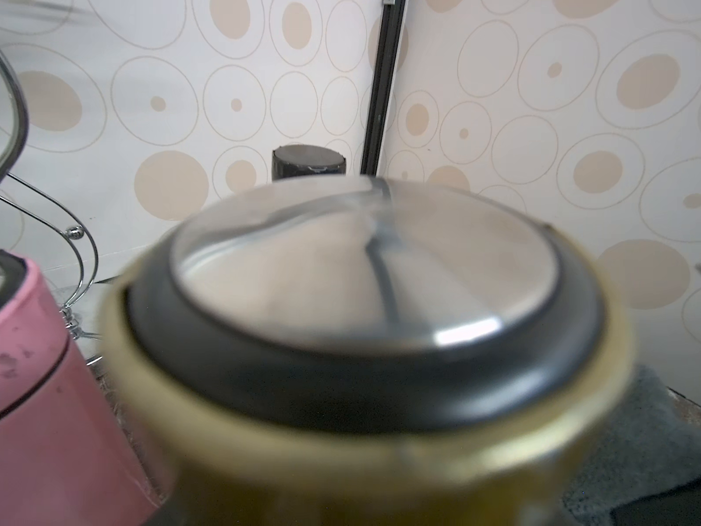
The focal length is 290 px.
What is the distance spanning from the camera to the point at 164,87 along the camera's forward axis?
40.3 centimetres

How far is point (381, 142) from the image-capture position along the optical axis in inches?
27.62

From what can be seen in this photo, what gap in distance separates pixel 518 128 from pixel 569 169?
4.07 inches

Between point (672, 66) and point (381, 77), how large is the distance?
449mm

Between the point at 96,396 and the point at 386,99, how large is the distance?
0.675 meters

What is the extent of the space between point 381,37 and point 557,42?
316 millimetres

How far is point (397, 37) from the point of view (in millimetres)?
587

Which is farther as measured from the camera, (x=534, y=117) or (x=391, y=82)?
(x=391, y=82)

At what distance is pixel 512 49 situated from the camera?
18.34 inches

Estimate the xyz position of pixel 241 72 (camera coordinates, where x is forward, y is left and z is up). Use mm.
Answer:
(457, 169, 276)

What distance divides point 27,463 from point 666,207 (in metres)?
0.634

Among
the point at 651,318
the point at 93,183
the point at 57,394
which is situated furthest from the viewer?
the point at 651,318

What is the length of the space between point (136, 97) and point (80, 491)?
1.401 feet

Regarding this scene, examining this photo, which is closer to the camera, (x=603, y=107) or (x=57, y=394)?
(x=57, y=394)

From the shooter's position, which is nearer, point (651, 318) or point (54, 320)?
point (54, 320)

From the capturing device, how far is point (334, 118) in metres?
0.614

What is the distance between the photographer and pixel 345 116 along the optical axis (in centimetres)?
63.2

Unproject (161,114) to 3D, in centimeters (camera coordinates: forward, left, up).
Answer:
(41.5, 26.4, 19.5)

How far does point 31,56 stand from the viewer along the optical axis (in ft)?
1.038

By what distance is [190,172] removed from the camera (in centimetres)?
47.3

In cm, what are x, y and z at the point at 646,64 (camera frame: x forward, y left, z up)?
(36.9, -37.8, 23.8)

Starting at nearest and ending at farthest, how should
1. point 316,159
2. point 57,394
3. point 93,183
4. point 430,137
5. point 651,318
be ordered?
point 57,394
point 316,159
point 93,183
point 651,318
point 430,137

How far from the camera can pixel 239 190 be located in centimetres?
54.3
